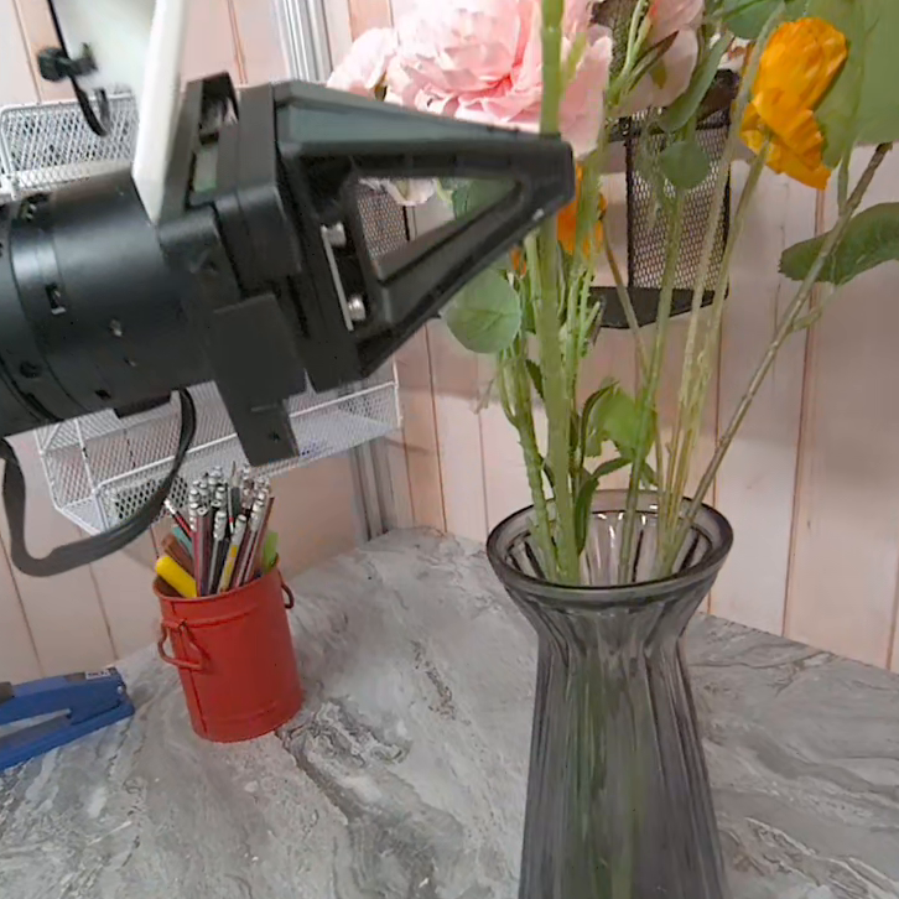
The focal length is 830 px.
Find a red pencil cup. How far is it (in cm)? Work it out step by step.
Position in the image: (223, 642)
Opposite edges: (221, 593), (238, 741)
Apparent size = √((238 − 221)² + (741 − 593)²) = 149 px
True size ≈ 11.2 cm
Depth = focal length × true size / apparent size = 830 × 11.2 / 149 = 62.4 cm
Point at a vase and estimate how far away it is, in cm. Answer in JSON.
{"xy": [619, 879], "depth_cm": 35.8}
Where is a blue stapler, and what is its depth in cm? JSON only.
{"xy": [83, 703], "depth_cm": 68.1}
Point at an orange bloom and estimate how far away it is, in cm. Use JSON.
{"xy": [801, 58], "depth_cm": 33.3}
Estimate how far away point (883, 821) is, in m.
0.48
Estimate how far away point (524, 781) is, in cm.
55.3
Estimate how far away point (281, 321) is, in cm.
19.8
